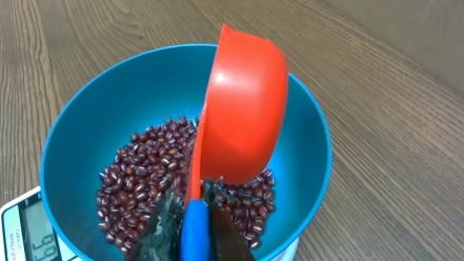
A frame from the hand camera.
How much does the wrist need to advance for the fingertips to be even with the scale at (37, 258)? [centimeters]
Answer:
9.8 centimeters
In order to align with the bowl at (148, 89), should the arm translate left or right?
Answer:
Left
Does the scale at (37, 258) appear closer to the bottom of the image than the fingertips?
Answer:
Yes
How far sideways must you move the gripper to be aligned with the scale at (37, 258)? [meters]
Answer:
Left 0.117 meters
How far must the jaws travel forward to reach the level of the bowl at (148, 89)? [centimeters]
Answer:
17.7 centimeters
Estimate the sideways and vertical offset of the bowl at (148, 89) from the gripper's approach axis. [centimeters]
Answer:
Left 4.3 centimeters / down 4.1 centimeters
